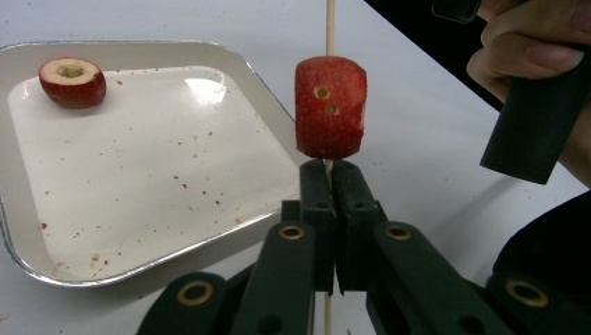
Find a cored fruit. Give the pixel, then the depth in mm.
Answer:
[71,81], 157 mm

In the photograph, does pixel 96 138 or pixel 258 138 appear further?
pixel 258 138

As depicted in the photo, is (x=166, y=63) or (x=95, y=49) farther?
(x=166, y=63)

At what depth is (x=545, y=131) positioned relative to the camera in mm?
107

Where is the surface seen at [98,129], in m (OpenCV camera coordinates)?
(-0.110, -0.021, 0.167)

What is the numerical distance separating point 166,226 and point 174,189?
0.072 ft

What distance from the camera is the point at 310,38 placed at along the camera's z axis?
34.0cm

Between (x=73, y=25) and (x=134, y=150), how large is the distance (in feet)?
0.42

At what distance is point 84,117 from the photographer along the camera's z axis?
16.8 cm

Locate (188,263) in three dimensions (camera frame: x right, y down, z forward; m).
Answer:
(-0.050, 0.045, 0.142)

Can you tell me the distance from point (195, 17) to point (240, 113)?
0.14 meters

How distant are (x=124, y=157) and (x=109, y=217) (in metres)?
0.04

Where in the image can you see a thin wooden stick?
(331, 27)

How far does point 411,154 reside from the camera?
0.26 meters

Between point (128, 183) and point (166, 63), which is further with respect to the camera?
point (166, 63)

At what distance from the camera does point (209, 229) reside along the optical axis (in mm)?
153

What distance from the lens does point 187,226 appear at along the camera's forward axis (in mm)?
150

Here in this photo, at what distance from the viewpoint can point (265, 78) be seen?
0.850 ft

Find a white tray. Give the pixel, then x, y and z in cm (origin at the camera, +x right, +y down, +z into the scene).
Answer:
(42, 268), at (-9.5, 3.8, 11.2)

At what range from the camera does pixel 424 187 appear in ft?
0.79
